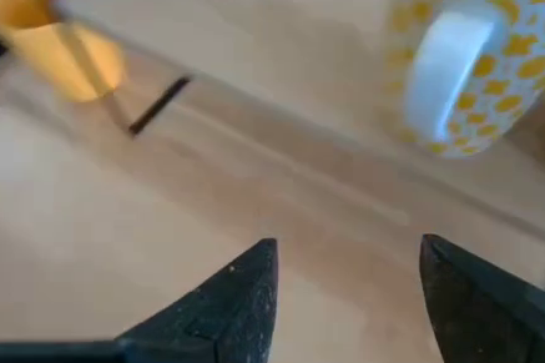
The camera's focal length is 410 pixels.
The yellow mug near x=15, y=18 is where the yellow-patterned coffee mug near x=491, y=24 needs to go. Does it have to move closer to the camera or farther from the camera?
farther
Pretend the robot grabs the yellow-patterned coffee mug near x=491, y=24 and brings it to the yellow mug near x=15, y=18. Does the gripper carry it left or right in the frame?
left
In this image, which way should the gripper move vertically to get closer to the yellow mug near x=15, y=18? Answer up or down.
up
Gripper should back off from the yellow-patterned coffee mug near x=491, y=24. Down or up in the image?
down
